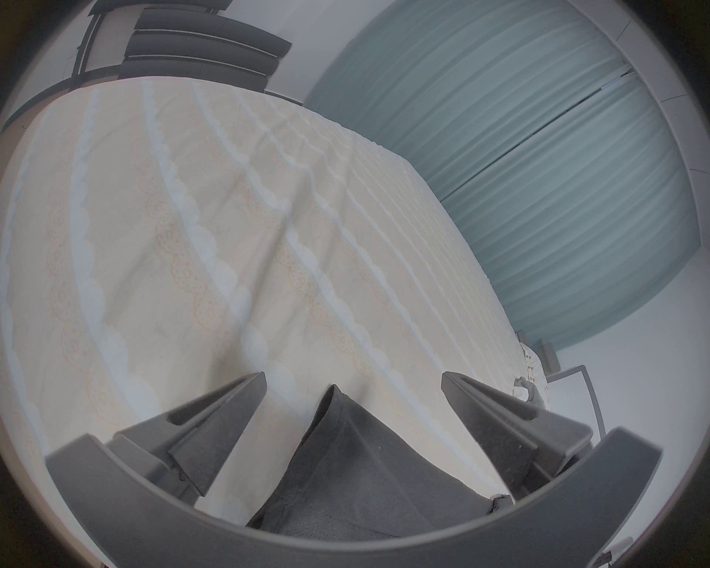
Question: What distance is the spot at pixel (375, 247) from the camera at? Reply in plain English.
Answer: About 25.7 cm.

Question: distance camera the spot at pixel (221, 283)
Reply in plain English.
Answer: 10.7 cm from the camera.

Question: Determine whether the spot at pixel (256, 247) or the spot at pixel (467, 179) is closer to the camera. Reply in plain English.
Answer: I'd say the spot at pixel (256, 247).

Question: How much is the distance from the spot at pixel (221, 283) to the spot at pixel (256, 247)? Reply in plain English.
Answer: roughly 4.0 cm

Question: Compared with the spot at pixel (323, 229), is the spot at pixel (294, 225) farther from the camera?
Answer: No

